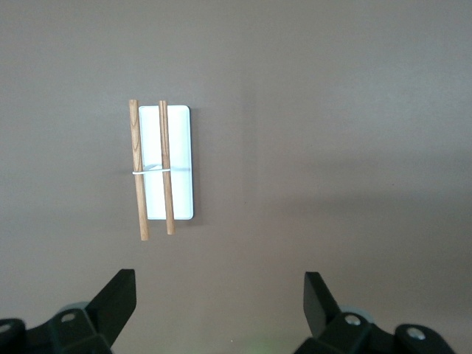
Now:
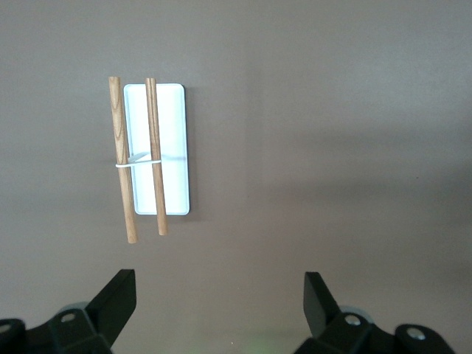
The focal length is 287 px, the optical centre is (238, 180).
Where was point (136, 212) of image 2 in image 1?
[147, 214]
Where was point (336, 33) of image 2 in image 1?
[317, 63]
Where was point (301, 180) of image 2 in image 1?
[291, 187]
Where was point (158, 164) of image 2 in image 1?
[167, 172]
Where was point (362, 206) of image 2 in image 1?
[346, 210]
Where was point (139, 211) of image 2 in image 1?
[149, 215]
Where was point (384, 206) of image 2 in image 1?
[365, 210]
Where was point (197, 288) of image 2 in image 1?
[199, 288]
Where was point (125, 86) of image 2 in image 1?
[139, 108]
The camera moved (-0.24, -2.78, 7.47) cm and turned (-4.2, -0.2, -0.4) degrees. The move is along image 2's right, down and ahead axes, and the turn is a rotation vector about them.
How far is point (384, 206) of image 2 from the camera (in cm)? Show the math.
In image 1: (365, 210)
Lens distortion: small
Corrected for the turn = (365, 210) rotated by (4.2, 0.2, 0.4) degrees = (365, 190)
Parallax in x = 365 - 384 = -19 px
Pixels from centre = 365 - 238 = 127 px
Depth = (focal length * move right - pixels from centre * move ahead) / parallax = (287 * (-0.24) - 127 * 7.47) / (-19) = (-68.88 - 948.69) / (-19) = -1017.57 / (-19) = 53.6 cm
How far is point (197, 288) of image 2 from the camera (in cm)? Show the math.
In image 1: (199, 288)
Lens distortion: small
Corrected for the turn = (199, 288) rotated by (4.2, 0.2, 0.4) degrees = (200, 264)
Parallax in y = 264 - 288 = -24 px
Pixels from centre = 264 - 180 = 84 px
Depth = (focal length * move down - pixels from centre * move ahead) / parallax = (287 * (-2.78) - 84 * 7.47) / (-24) = (-797.86 - 627.48) / (-24) = -1425.34 / (-24) = 59.4 cm
